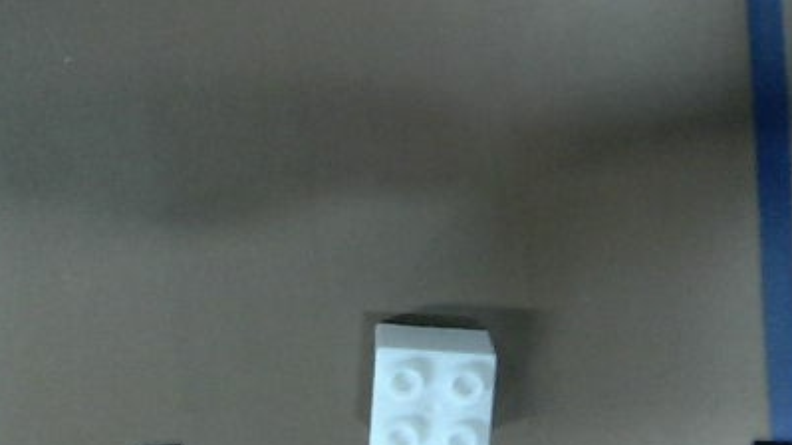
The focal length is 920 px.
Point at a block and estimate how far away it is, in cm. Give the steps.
Location: (431, 372)
Edges: (374, 392), (493, 399)
Size in pixels = sqrt((493 - 374)**2 + (399 - 392)**2) = 119 px
Physical size ~ 3.1 cm
Depth = focal length * physical size / size in pixels = 920 * 3.1 / 119 = 24.0 cm
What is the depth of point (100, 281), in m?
0.246
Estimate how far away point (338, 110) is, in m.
0.242
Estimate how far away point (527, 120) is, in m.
0.244
